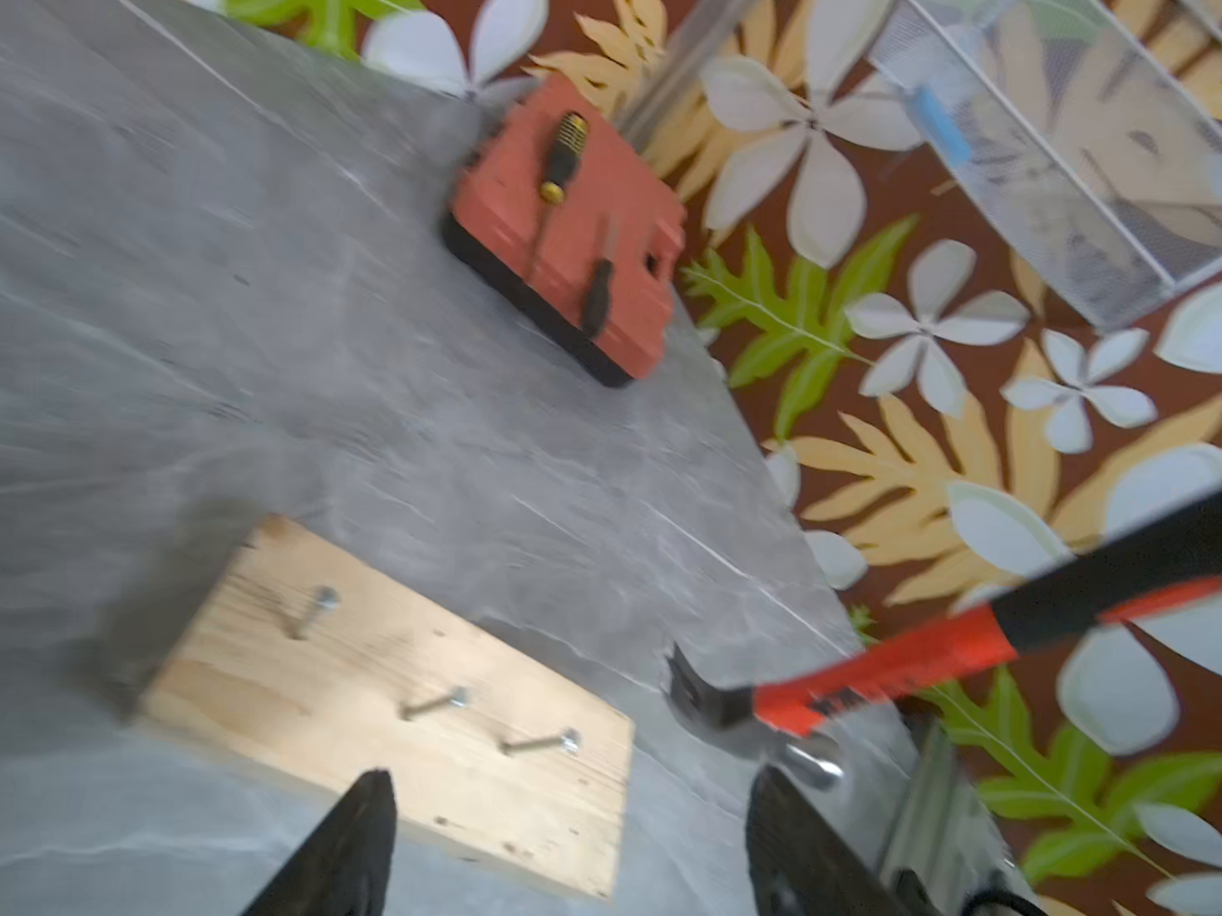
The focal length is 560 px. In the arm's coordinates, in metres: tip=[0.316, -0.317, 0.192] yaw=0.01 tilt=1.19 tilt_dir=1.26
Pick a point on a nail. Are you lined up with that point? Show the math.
Nail: pixel (570, 741)
Going straight down, the gripper lands at: (271, 860)
Error right in the picture ~ 0.101 m
Error up in the picture ~ 0.044 m
Picture right, in the arm's axes = (cos(yaw), sin(yaw)) = (cos(0.01), sin(0.01)) = (1.000, 0.010)
Picture up, in the arm's axes = (-sin(yaw), cos(yaw)) = (-0.010, 1.000)
Move = error right * picture right + error up * picture up = 0.101 * (1.000, 0.010) + 0.044 * (-0.010, 1.000) = (0.101, 0.045) m
New position = tip + move = (0.316, -0.317) + (0.101, 0.045) = (0.417, -0.272) m
Distance to move = sqrt(0.101**2 + 0.045**2) = 0.111 m
Lined up (within 0.02 m)? 0.111 >= 0.02, so no
